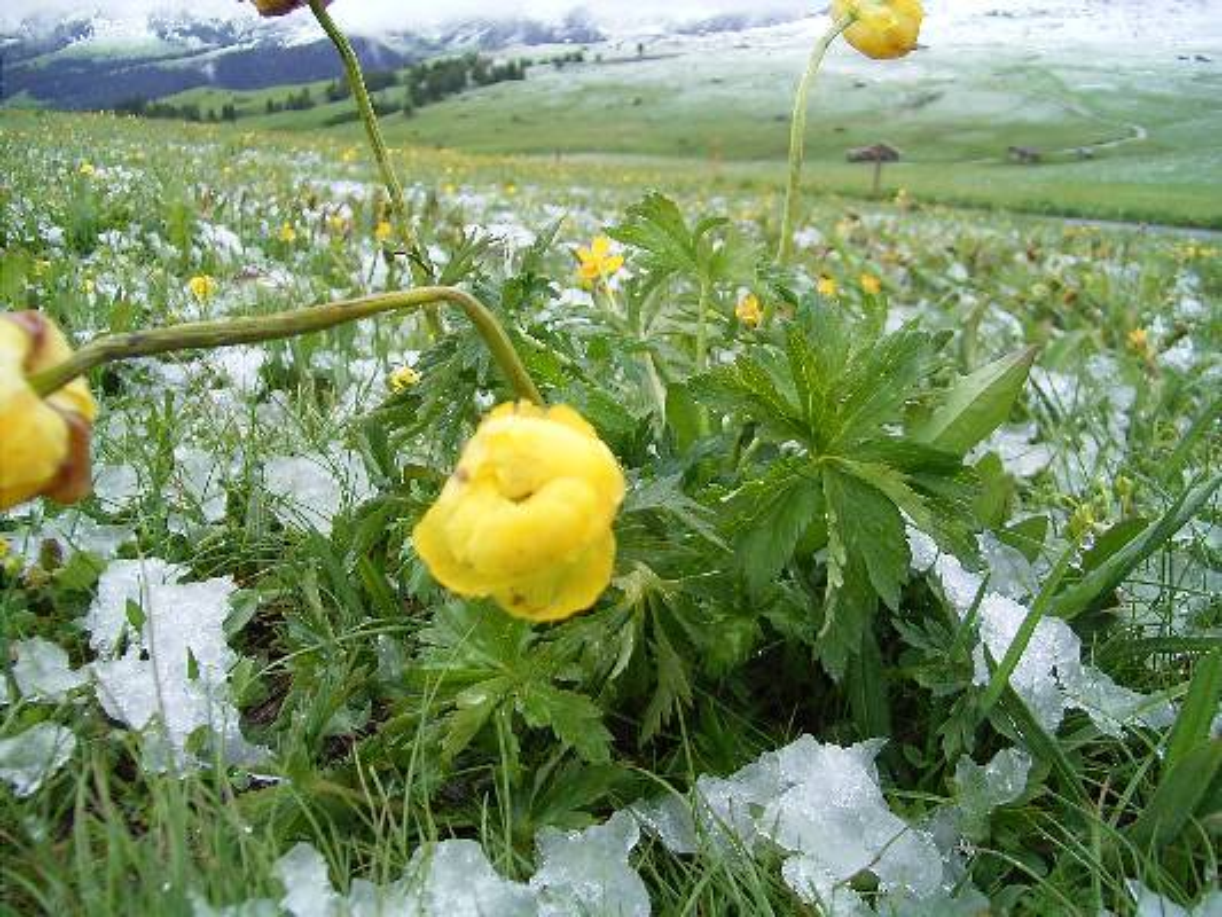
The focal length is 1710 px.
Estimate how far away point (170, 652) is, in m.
0.401
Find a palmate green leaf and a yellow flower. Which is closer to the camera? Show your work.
Palmate green leaf: pixel (867, 530), depth ≈ 34.3 cm
Yellow flower: pixel (528, 514), depth ≈ 26.0 cm
Compare the depths: 26.0 < 34.3
Closer: yellow flower
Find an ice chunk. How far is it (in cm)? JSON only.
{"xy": [166, 661], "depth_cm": 39.7}
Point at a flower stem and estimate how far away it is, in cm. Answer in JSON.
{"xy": [292, 328], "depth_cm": 26.5}
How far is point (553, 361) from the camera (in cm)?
38.9
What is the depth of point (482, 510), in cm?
26.4
